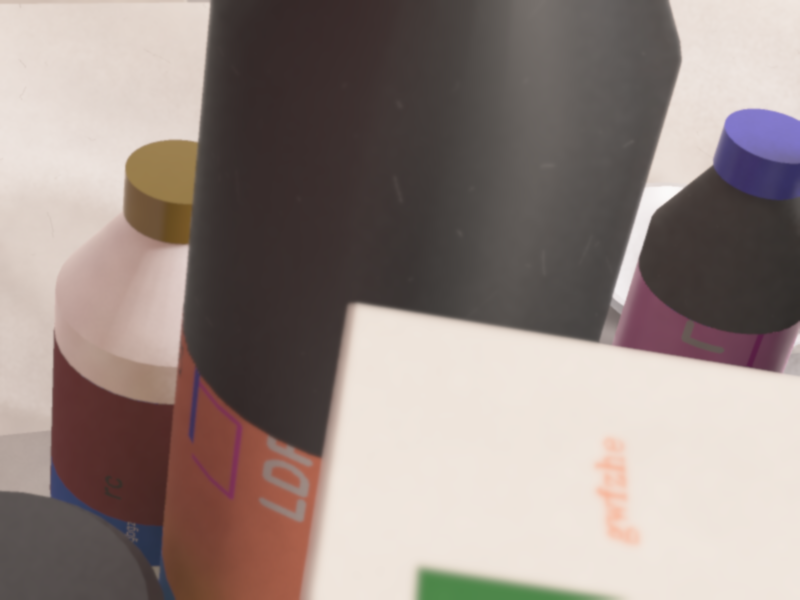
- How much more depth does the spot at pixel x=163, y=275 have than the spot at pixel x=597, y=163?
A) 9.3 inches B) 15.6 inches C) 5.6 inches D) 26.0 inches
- C) 5.6 inches
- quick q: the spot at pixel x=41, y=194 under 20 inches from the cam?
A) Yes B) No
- B) No
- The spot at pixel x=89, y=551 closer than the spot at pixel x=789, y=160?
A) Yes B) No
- A) Yes
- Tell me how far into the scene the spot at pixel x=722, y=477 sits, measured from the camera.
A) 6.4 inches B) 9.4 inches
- A) 6.4 inches
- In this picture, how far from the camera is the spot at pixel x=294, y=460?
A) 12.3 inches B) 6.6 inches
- A) 12.3 inches
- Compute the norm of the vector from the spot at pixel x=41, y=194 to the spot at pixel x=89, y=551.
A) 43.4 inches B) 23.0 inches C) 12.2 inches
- C) 12.2 inches
